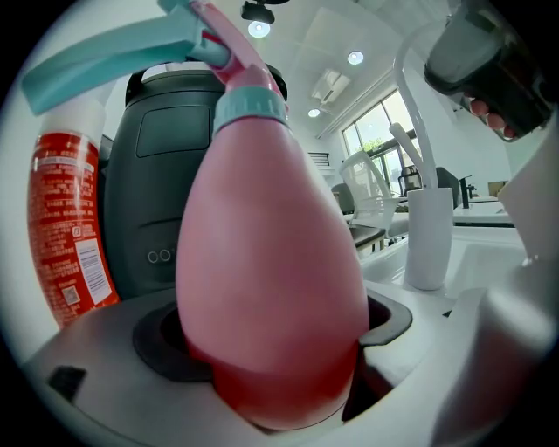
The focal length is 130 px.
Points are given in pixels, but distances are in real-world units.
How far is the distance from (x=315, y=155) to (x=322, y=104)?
237.2 centimetres

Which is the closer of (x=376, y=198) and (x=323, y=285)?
(x=323, y=285)

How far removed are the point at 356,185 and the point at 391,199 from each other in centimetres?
30.4

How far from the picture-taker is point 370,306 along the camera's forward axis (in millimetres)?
62

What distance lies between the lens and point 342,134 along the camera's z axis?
515.9 centimetres

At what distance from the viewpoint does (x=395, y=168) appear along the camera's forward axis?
11.996 ft

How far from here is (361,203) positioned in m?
0.91

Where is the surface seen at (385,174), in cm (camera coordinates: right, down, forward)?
(402.4, -185.3, 404.8)

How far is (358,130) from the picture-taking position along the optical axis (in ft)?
14.82

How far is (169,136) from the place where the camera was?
0.626ft

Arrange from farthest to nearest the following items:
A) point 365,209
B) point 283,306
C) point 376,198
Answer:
point 365,209 → point 376,198 → point 283,306

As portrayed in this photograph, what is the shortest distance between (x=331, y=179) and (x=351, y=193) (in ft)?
19.15

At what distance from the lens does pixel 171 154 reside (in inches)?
7.67

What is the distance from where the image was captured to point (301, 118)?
5364 millimetres

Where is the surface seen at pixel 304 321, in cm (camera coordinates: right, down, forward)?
(1.0, 4.0, 4.6)

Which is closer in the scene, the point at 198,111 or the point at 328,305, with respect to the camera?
the point at 328,305

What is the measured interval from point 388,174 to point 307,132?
13.386 feet
